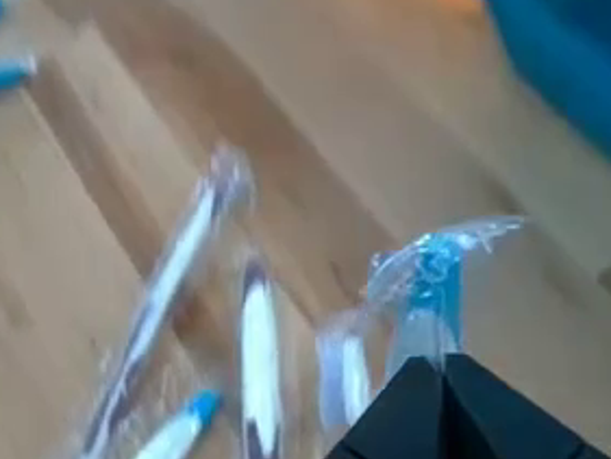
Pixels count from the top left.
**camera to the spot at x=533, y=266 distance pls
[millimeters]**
231 millimeters

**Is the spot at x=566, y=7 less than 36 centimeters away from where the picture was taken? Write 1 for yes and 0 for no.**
1

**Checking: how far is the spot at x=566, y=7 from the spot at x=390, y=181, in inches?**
3.8 inches

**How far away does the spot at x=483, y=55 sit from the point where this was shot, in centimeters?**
27.0 centimeters

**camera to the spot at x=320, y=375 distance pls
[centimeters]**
24.3 centimeters

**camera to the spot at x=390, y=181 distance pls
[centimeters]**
26.3 centimeters

